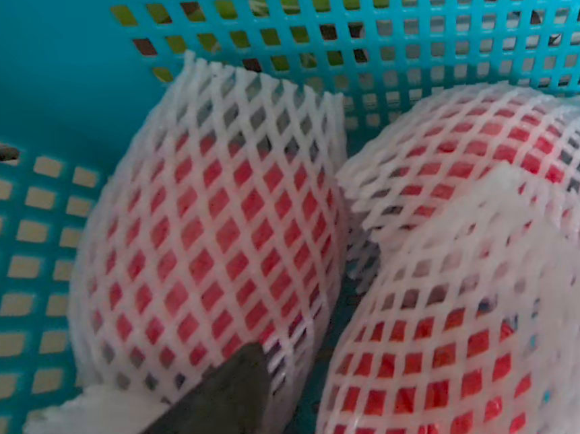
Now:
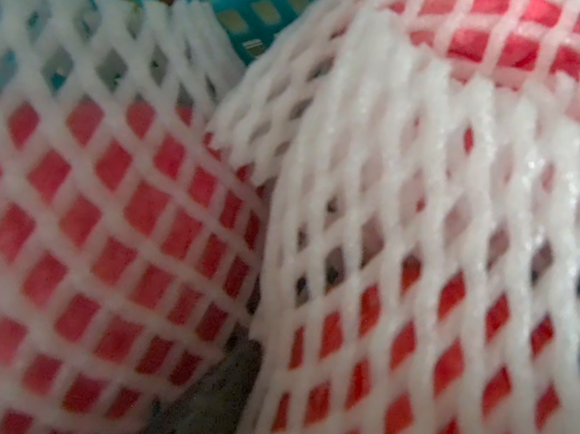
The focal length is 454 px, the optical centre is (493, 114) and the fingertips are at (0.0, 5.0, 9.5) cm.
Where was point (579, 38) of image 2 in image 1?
[560, 162]
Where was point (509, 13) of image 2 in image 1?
[527, 142]
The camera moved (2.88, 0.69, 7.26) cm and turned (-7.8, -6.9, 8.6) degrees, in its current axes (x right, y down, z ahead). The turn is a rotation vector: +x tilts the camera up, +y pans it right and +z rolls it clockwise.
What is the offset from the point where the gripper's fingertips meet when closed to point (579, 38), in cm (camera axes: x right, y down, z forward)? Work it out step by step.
In image 1: (560, 162)
Lens distortion: small, but non-square pixels can throw off triangulation
Depth ≈ 10.9 cm
Right of the camera = (x - centre x) * depth / focal length = (579 - 493) * 10.9 / 454 = 2.1 cm
Down from the camera = (y - centre y) * depth / focal length = (38 - 114) * 10.9 / 454 = -1.8 cm
From the fingertips = (right, down, depth) - fingertips = (2.1, -1.8, 10.9) - (0.0, 5.0, 9.5) = (2.1, -6.8, 1.4) cm
Is that point where the fingertips would close? no
